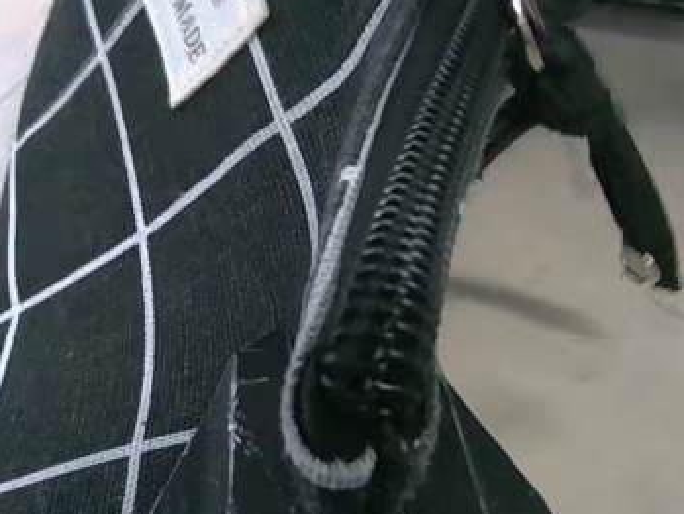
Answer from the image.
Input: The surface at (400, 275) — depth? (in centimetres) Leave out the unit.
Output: 6.6
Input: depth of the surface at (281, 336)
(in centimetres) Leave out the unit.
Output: 7.9
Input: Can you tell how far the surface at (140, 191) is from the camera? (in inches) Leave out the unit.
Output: 5.7
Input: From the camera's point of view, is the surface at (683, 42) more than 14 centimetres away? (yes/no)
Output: yes
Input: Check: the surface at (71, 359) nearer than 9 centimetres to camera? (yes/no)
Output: no
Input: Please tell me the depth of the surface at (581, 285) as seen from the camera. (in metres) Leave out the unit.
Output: 0.154
